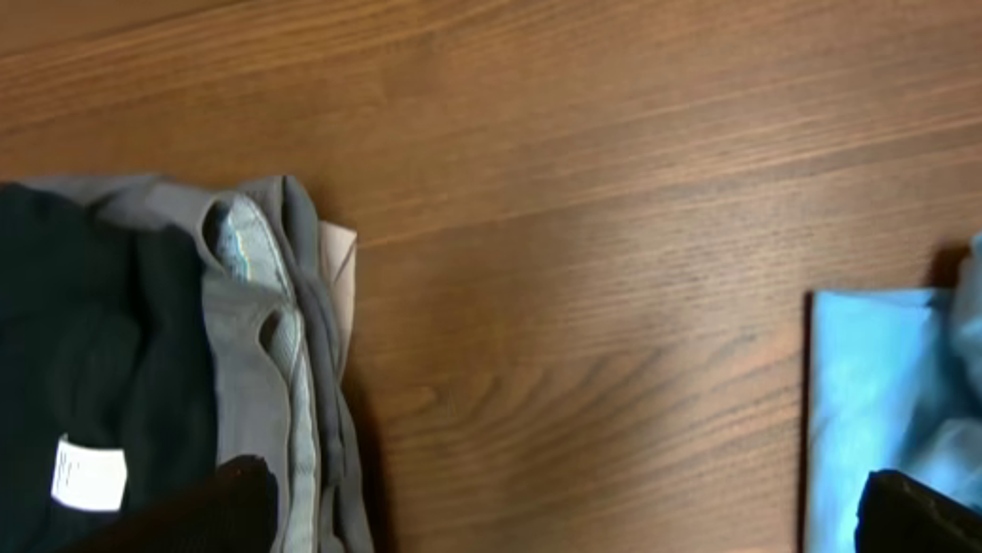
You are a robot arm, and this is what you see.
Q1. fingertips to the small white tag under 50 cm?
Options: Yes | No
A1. Yes

